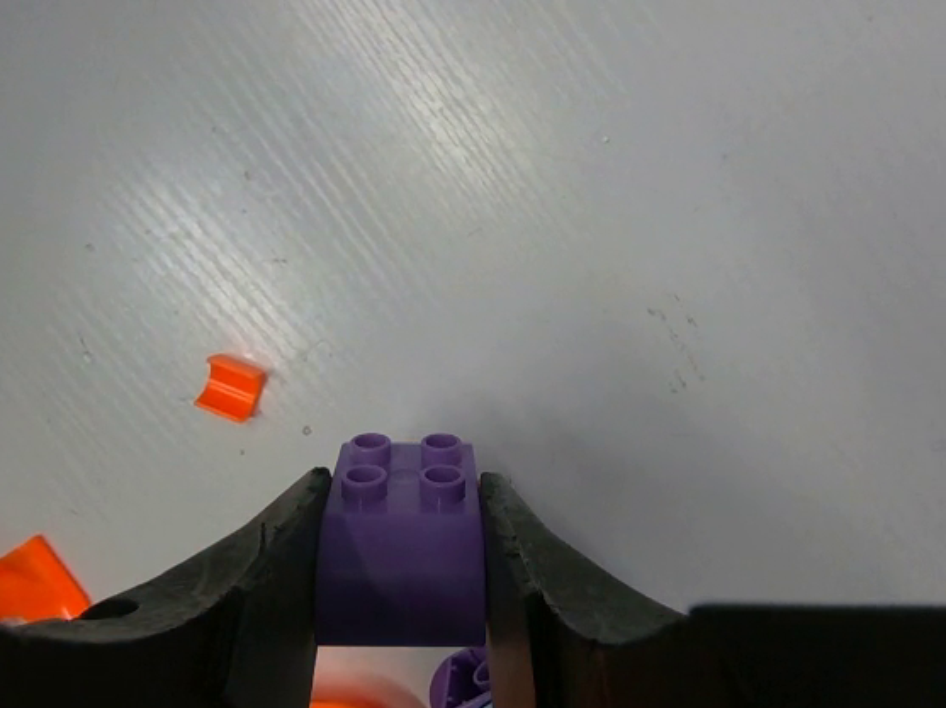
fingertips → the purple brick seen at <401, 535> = 2.2 cm
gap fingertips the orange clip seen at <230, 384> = 8.1 cm
